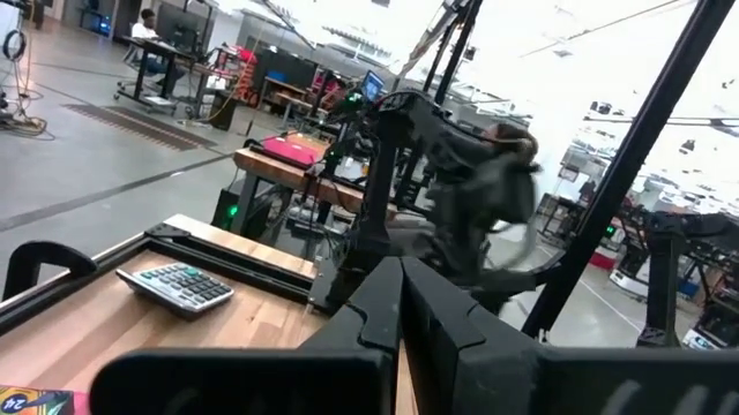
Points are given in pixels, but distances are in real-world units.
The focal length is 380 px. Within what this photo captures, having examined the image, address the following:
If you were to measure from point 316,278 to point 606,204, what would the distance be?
539 millimetres

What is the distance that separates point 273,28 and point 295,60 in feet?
1.58

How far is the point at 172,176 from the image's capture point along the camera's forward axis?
11.326 ft

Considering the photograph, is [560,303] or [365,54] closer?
[560,303]

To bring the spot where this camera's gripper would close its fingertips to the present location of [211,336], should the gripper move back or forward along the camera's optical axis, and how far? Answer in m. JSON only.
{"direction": "forward", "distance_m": 0.415}

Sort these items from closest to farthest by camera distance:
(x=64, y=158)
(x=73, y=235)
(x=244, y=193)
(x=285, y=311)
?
(x=285, y=311) < (x=244, y=193) < (x=73, y=235) < (x=64, y=158)

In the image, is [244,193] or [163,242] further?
[244,193]

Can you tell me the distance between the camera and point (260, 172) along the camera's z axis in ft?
5.57

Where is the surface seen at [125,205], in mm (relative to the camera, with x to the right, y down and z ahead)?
(-1751, -32, 2633)

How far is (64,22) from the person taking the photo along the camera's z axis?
5307 millimetres

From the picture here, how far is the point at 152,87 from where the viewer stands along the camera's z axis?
5.25 metres

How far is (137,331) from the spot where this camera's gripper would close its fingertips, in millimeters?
506

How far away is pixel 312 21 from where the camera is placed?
185.73 inches

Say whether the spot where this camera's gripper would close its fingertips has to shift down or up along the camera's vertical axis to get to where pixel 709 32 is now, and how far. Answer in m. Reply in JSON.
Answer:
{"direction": "up", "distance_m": 0.284}

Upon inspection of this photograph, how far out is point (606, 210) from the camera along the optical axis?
0.63 m

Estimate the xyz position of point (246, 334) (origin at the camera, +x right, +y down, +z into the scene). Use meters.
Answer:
(-0.186, 0.185, 0.553)

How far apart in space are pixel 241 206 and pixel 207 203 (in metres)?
1.55

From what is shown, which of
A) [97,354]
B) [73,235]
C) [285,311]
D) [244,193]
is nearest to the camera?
[97,354]

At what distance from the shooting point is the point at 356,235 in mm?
660

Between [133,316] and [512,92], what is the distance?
4960mm

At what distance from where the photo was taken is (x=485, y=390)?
0.05 meters

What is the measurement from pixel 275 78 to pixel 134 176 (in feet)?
8.02

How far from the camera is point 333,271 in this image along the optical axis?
2.566 feet

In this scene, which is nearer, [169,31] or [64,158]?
[64,158]

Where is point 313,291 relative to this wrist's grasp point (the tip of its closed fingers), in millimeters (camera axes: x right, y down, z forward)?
(-119, 132, 587)

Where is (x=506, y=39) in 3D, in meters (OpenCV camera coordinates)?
(1.645, -2.089, 4.542)

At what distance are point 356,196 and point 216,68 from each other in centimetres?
419.6
